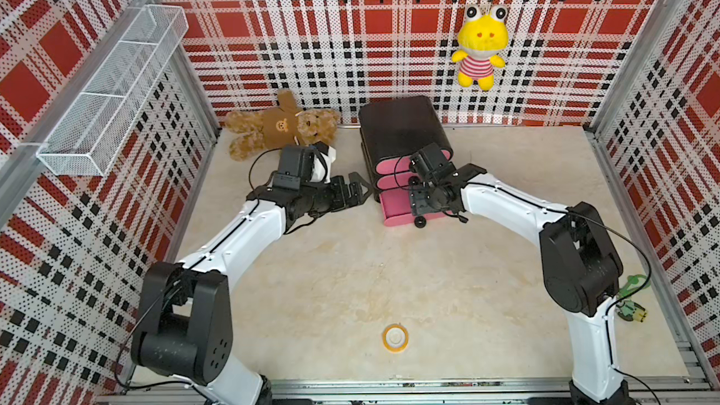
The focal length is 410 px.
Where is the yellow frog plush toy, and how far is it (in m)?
(482, 33), 0.930 m
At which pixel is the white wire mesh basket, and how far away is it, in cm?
(93, 131), 71.0 cm
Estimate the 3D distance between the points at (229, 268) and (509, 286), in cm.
65.6
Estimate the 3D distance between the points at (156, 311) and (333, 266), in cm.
51.2
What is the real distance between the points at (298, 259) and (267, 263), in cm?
7.2
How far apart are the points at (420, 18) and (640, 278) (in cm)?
80.2
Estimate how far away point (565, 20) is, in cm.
101.5
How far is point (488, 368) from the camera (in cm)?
82.1
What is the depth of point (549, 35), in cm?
104.8
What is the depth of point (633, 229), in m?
1.038
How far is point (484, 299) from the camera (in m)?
0.911
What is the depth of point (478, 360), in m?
0.833
